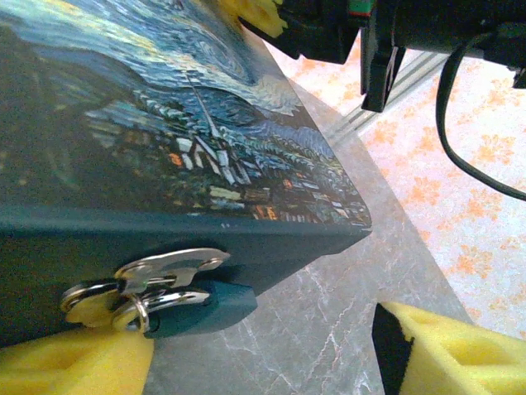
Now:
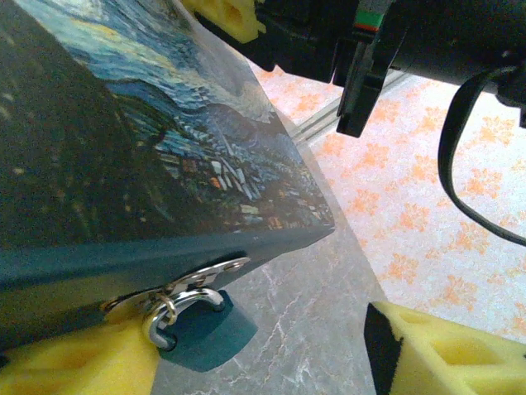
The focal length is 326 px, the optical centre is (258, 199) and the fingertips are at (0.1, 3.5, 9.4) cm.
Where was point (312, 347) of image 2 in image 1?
[370, 358]
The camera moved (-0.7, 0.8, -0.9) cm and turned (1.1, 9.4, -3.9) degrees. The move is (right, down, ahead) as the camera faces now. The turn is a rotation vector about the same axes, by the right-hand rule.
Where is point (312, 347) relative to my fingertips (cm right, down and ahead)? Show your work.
Match in image 1: (370, 358)
Lens distortion: small
With the camera's turn undone = (370, 358) rotated by (-1.1, -9.4, 3.9) degrees = (303, 365)
Shift in y = 365 - 347 = 18 px
Pixels from centre = 365 - 199 = 166 px
Depth = (focal length * move down - pixels from centre * move ahead) / shift = (326 * 0.8 - 166 * (-0.9)) / 18 = (260.8 - (-149.4)) / 18 = 410.2 / 18 = 22.8 cm
Right of the camera = (x - centre x) * depth / focal length = (312 - 258) * 22.8 / 326 = 3.8 cm
Down from the camera = (y - centre y) * depth / focal length = (347 - 199) * 22.8 / 326 = 10.4 cm
Offset = (right, down, depth) - fingertips = (3.8, 10.4, 22.8) - (0.1, 3.5, 9.4) = (3.7, 6.9, 13.4) cm
Between the fingers? no
